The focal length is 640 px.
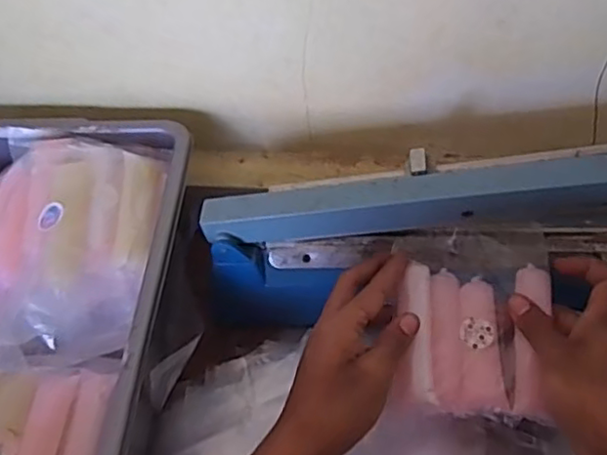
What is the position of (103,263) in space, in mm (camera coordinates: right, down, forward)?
(-156, 27, 521)

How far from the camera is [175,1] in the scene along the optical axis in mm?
499

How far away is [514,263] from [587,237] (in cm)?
7.0

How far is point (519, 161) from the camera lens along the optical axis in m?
0.477

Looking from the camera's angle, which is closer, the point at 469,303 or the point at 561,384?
the point at 561,384

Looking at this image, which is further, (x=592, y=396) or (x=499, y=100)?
(x=499, y=100)

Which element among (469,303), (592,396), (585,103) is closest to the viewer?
(592,396)

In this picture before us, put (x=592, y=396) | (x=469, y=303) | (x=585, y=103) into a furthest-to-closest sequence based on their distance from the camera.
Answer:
(x=585, y=103) > (x=469, y=303) > (x=592, y=396)

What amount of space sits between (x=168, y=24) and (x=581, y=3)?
32.3cm

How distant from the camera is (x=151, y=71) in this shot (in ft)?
1.817

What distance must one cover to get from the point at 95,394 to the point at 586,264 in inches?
15.34

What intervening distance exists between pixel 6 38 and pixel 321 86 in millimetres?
275

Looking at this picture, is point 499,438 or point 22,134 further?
point 22,134

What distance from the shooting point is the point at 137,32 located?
0.530 meters

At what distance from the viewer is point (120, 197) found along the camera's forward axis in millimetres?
549

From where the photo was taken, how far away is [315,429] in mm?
412

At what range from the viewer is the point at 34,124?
596 millimetres

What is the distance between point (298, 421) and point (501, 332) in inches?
6.68

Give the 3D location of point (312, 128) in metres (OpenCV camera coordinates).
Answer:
(0.009, -0.095, 0.609)

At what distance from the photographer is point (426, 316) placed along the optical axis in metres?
0.478

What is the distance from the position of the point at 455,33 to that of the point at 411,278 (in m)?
0.198

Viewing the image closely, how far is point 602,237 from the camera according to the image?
50.4 centimetres

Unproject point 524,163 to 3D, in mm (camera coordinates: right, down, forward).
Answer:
(169, -49, 472)
